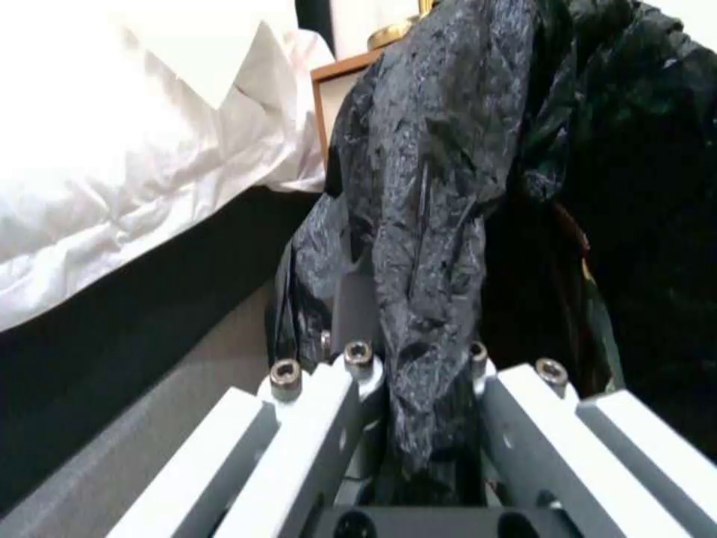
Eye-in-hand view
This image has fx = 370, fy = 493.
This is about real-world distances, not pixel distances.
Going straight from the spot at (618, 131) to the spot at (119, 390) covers 18.1 inches.
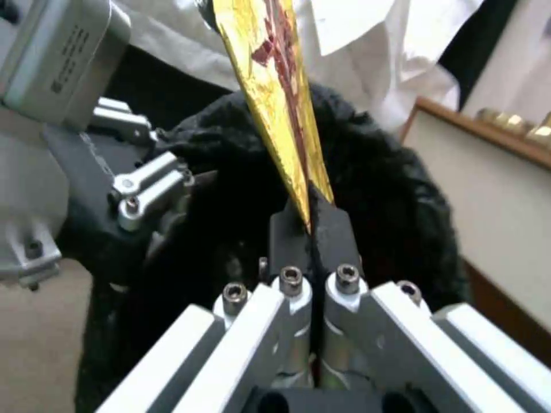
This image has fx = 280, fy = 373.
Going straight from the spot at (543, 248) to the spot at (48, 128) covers 21.8 inches.
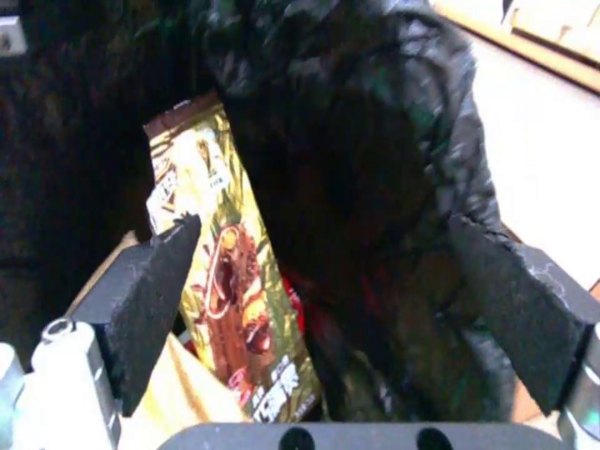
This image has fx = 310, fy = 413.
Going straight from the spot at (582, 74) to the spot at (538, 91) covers 1.6 inches.
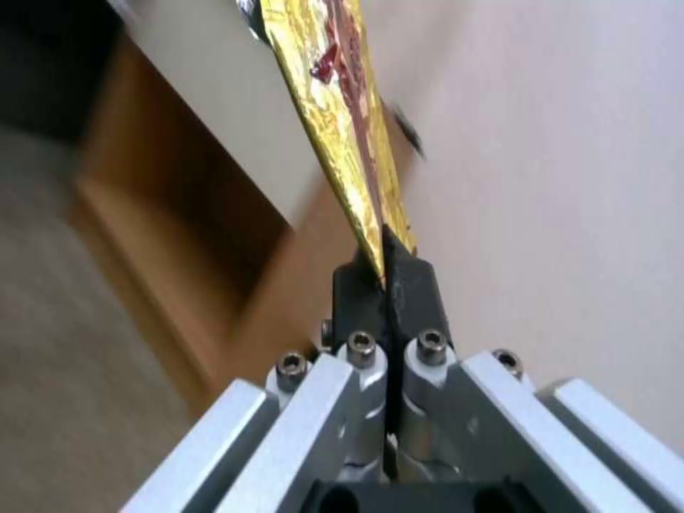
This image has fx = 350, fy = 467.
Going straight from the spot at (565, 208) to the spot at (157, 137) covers 29.5 inches.
